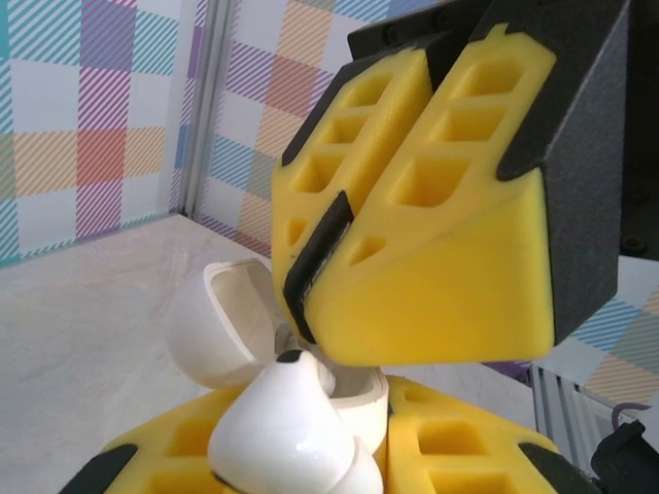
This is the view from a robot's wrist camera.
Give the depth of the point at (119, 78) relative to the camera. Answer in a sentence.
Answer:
From the lens, the point at (119, 78) is about 0.610 metres away.
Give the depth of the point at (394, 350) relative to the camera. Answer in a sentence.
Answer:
From the lens, the point at (394, 350) is about 0.062 metres away.
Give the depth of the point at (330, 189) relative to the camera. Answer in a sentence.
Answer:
From the lens, the point at (330, 189) is about 0.075 metres away.
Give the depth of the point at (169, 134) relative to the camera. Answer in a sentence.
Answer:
From the lens, the point at (169, 134) is about 0.753 metres away.
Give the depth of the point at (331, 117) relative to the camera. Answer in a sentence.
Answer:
From the lens, the point at (331, 117) is about 0.090 metres away.
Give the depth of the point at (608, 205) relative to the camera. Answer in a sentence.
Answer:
From the lens, the point at (608, 205) is about 0.063 metres away.
